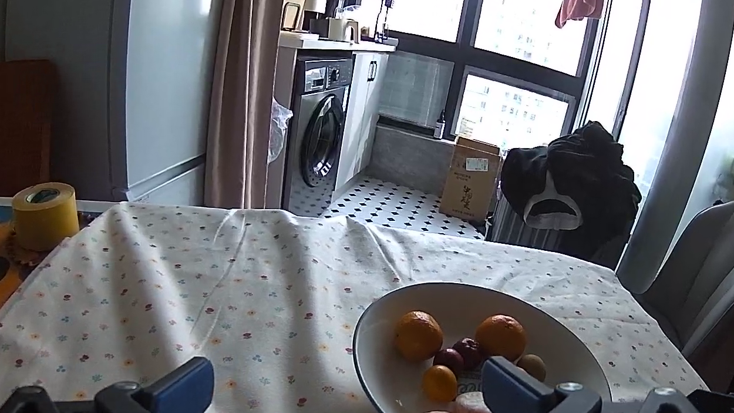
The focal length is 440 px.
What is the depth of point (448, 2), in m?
2.482
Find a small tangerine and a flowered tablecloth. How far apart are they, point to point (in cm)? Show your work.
Small tangerine: pixel (438, 383), depth ≈ 30.6 cm
Flowered tablecloth: pixel (191, 289), depth ≈ 38.9 cm
Difference in the image plane ≈ 22.2 cm
Depth difference = 38.9 - 30.6 = 8.3 cm
Total distance = √(difference in the image plane² + depth difference²) = √(22.2² + 8.3²) = 23.7 cm
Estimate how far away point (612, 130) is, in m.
1.721
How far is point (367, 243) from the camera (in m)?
0.520
